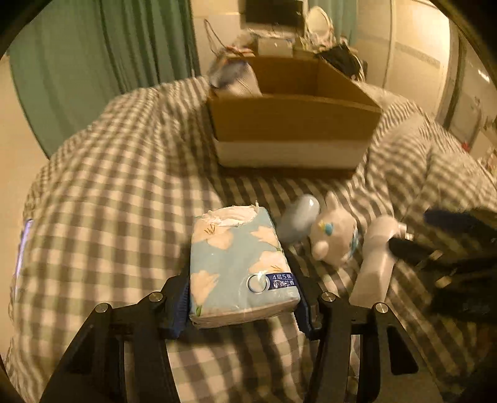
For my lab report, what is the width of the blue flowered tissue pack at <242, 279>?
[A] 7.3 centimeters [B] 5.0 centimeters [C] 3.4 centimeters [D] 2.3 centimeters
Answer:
B
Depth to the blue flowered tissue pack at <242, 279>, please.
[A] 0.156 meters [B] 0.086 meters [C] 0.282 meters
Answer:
B
